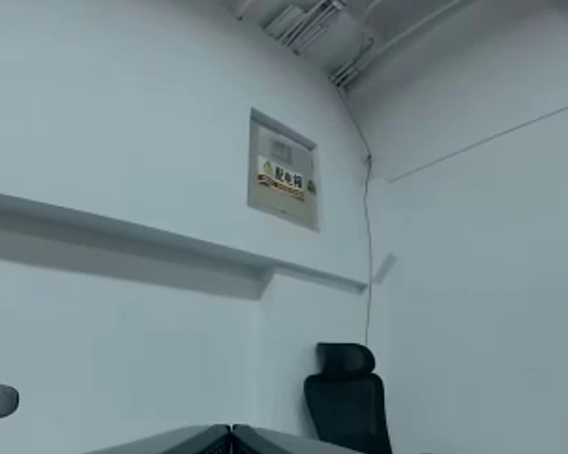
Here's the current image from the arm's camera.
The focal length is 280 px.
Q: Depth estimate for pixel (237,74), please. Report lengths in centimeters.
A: about 136.8 centimeters
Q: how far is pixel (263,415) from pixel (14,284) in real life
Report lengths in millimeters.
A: about 1022 millimeters
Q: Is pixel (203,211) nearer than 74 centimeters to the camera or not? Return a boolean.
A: false
